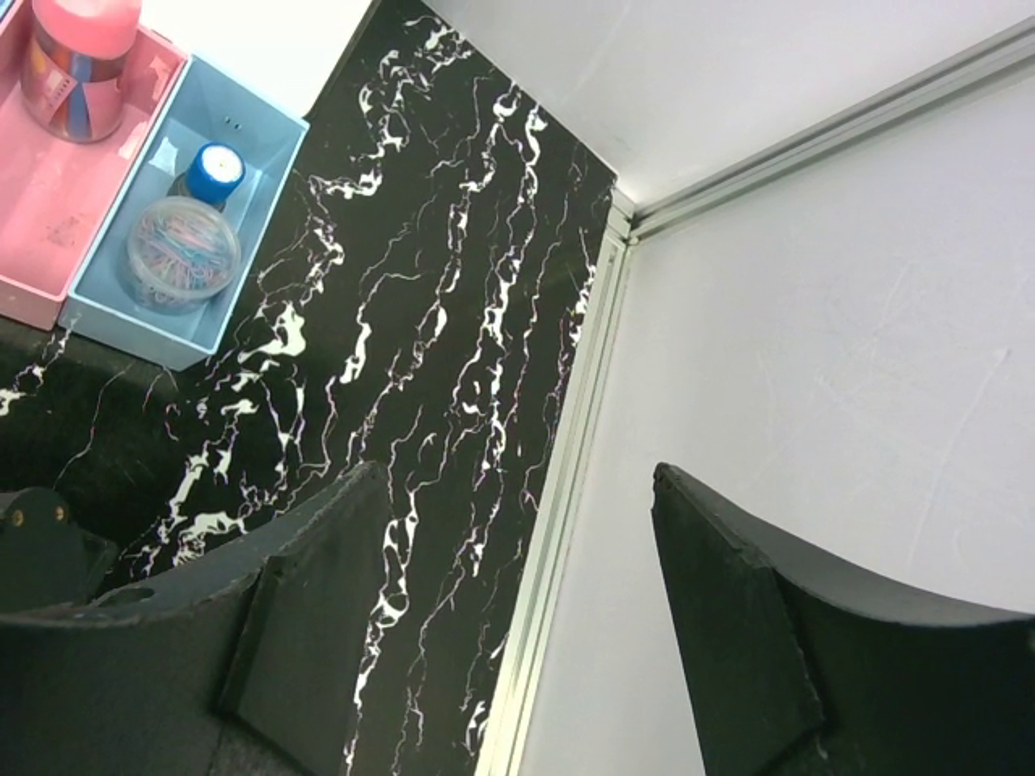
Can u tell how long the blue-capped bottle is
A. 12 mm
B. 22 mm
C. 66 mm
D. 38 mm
D
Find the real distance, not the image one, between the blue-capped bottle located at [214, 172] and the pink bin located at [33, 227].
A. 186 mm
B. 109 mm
B
